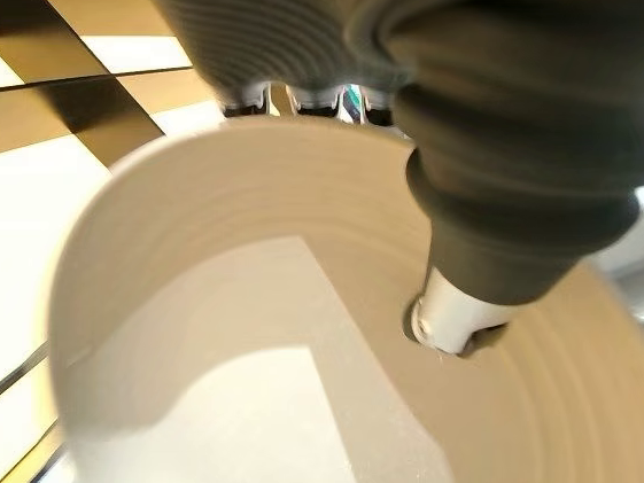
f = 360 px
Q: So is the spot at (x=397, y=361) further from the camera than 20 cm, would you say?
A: No
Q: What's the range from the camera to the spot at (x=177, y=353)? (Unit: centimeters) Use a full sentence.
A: In camera coordinates, the spot at (x=177, y=353) has a depth of 14.6 cm.
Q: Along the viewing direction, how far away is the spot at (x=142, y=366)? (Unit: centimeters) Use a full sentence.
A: The depth of the spot at (x=142, y=366) is 12.8 cm.
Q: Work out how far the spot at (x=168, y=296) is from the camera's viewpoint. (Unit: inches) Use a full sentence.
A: The distance between the lens and the spot at (x=168, y=296) is 5.8 in.
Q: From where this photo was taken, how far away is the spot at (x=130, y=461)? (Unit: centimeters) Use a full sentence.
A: The distance between the lens and the spot at (x=130, y=461) is 10.5 cm.
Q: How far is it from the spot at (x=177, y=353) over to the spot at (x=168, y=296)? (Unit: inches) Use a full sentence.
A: Measured in 3D, the distance from the spot at (x=177, y=353) to the spot at (x=168, y=296) is 0.9 in.
